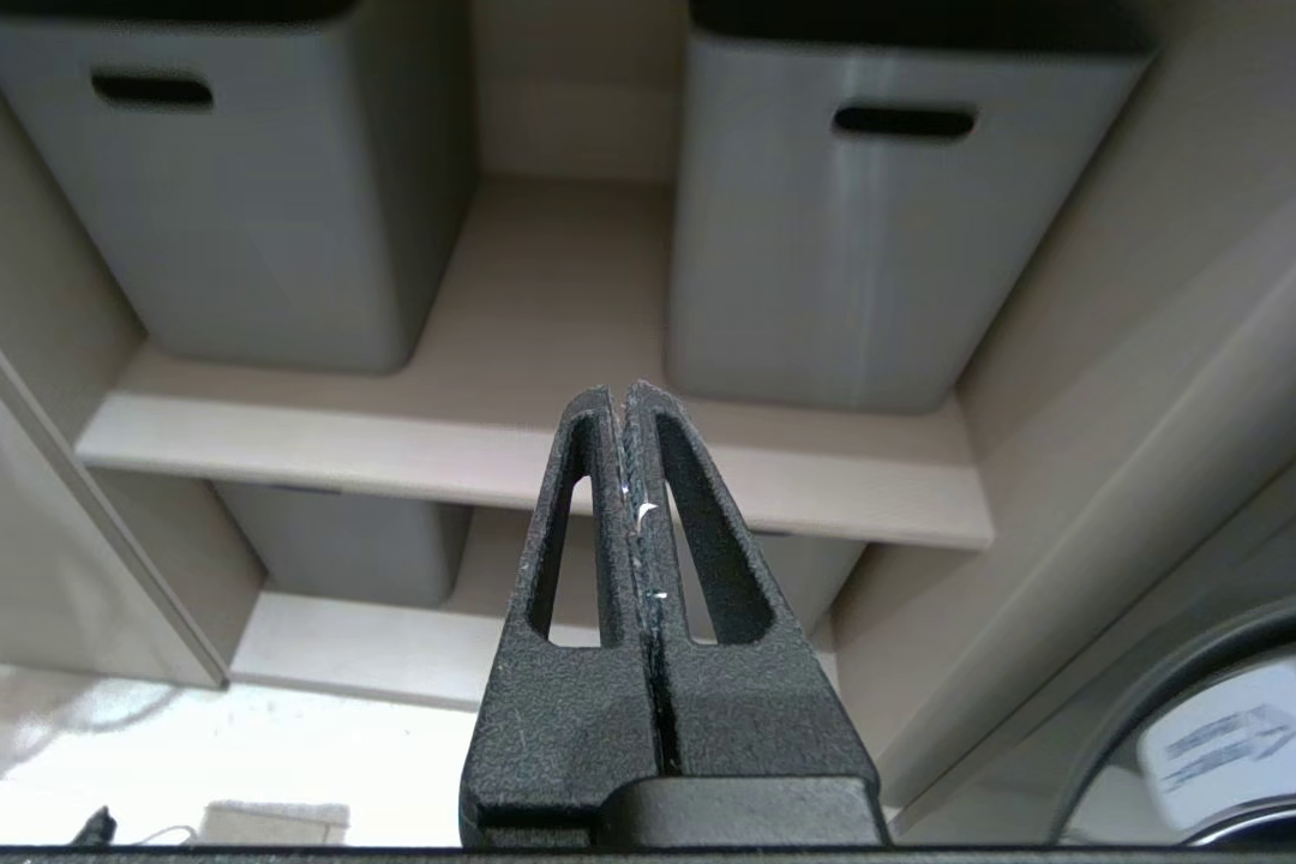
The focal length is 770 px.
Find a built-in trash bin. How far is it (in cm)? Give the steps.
Position in the image: (897, 118)
Opposite edges: (678, 186), (1056, 209)
Apparent size = sqrt((1056 - 678)^2 + (209 - 186)^2) = 379 px
True size ≈ 23.2 cm
Depth = focal length * true size / apparent size = 770 * 23.2 / 379 = 47.1 cm
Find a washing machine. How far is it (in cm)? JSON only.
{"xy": [1158, 748], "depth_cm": 35.9}
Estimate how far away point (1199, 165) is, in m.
0.377
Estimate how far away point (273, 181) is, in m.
0.517
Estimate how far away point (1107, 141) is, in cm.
44.5
